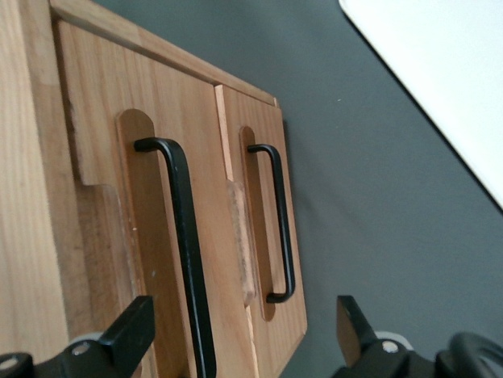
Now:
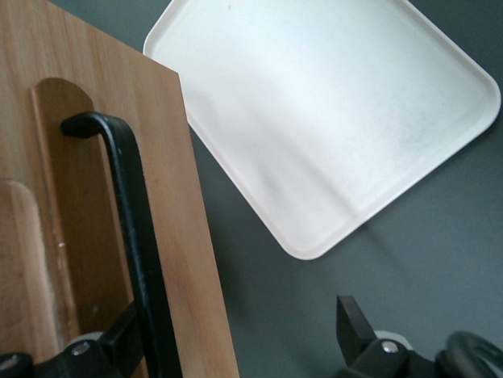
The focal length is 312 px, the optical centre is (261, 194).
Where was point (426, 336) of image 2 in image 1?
out of view
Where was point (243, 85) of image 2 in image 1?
[484, 30]
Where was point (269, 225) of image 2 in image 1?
[496, 193]
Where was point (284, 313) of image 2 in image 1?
[498, 290]
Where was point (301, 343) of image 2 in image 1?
out of view
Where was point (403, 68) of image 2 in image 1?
out of view
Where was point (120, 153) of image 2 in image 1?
moved
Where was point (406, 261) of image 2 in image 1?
out of view
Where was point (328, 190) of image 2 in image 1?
out of view
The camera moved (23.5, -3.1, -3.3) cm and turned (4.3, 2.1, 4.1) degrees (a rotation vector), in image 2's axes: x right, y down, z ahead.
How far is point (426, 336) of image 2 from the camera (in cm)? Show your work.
Same point in image 1: out of view, so can't triangulate
Estimated depth ≈ 31.6 cm
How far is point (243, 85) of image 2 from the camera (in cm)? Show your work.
Same point in image 1: (484, 30)
Lens distortion: small
Corrected for the turn = (484, 30) rotated by (-4.3, -2.1, -4.1) degrees = (449, 48)
Disparity in x = 449 − 243 = 206 px
Pixels from centre = 449 − 261 = 188 px
Depth = (focal length × move right − pixels from centre × move ahead) ÷ disparity = (312 × 23.5 − 188 × (-3.3)) ÷ 206 = (7332 − (-620.4)) ÷ 206 = 7952.4 ÷ 206 = 38.6 cm
